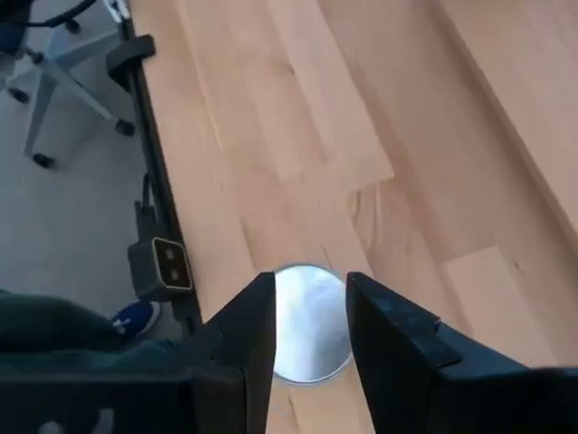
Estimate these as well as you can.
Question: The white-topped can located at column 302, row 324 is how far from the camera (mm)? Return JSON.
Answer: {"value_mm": 205}

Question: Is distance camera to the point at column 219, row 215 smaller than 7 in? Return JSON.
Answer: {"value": false}

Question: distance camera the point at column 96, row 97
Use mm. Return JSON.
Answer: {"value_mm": 1455}

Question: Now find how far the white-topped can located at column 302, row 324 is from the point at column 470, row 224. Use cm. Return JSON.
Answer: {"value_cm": 16.4}

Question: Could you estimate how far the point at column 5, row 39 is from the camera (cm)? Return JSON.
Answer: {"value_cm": 113.3}

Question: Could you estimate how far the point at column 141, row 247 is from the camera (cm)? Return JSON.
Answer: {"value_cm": 30.1}

